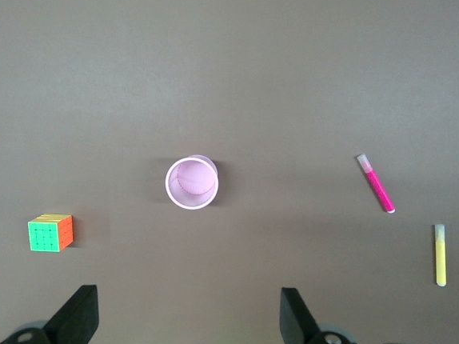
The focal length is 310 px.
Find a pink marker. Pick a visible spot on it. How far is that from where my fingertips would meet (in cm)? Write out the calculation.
Where the fingertips would meet: pixel (189, 307), depth: about 16.4 cm
Pink marker: pixel (372, 176), depth: about 59.5 cm
Forward = object depth - fingertip depth = 59.5 - 16.4 = 43.1 cm
Right of the fingertips: about 32.7 cm
Down from the fingertips: about -8.8 cm
Straight-line distance = sqrt(forward^2 + right^2 + down^2) = sqrt(43.1^2 + 32.7^2 + (-8.8)^2) = 54.8 cm
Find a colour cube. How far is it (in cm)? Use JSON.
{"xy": [50, 230], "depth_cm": 60.1}
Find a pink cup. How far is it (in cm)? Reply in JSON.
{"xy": [191, 178], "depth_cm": 62.0}
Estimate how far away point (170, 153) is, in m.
0.618
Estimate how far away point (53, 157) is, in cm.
63.3
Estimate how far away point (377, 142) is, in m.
0.591
